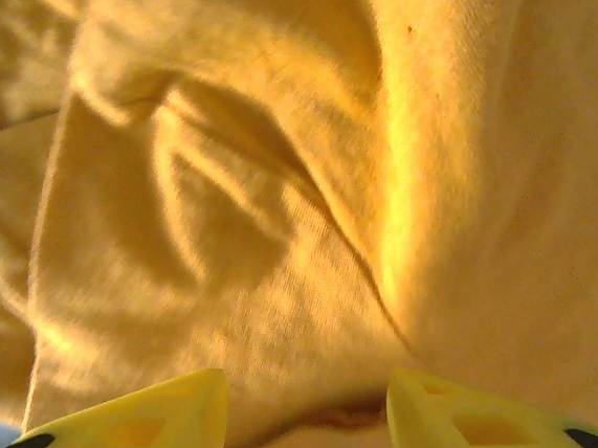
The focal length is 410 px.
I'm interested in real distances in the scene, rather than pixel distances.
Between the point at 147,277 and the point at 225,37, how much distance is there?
6.6 cm

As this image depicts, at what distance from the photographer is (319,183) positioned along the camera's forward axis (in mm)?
103

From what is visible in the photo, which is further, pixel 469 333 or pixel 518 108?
pixel 469 333

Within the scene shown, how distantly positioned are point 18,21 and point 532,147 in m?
0.128

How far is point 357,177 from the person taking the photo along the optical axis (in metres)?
0.103

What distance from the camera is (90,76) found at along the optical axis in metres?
0.091

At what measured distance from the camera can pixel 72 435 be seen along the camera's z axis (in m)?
0.063

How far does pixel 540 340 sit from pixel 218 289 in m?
0.105

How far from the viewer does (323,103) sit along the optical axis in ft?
0.312

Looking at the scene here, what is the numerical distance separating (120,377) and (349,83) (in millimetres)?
107

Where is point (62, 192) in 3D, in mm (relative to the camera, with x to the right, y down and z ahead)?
(-58, -8, 101)

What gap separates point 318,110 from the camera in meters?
0.096

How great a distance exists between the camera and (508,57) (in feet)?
0.316

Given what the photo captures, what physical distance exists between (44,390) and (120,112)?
0.089 meters

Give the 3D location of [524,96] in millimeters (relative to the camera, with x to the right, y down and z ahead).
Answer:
(56, -31, 101)

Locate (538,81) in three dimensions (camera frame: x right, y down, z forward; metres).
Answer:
(0.059, -0.035, 0.100)

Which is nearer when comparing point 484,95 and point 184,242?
point 484,95

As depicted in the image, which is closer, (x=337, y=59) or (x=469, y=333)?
(x=337, y=59)

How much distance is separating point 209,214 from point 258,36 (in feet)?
0.147

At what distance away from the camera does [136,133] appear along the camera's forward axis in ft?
0.329

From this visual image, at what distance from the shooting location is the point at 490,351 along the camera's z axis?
0.436ft
